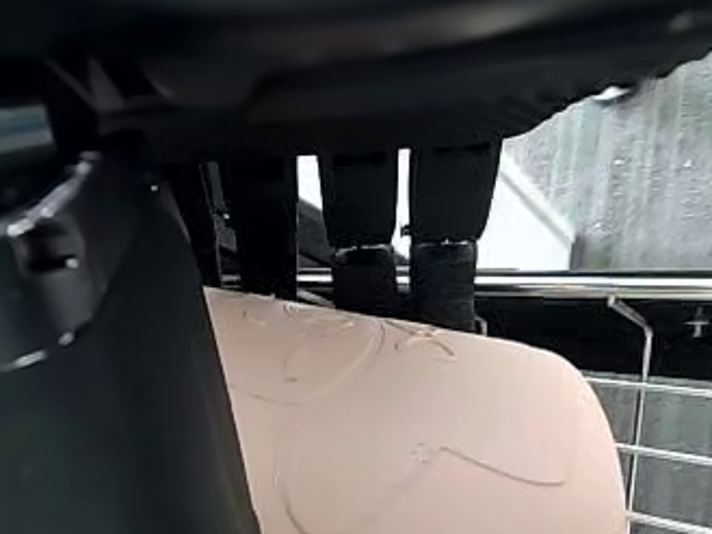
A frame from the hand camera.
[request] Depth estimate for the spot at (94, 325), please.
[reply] 52mm
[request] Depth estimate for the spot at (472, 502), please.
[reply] 100mm
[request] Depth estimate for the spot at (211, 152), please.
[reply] 75mm
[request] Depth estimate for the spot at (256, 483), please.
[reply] 92mm
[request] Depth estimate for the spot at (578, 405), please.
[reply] 114mm
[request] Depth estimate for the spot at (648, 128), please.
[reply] 674mm
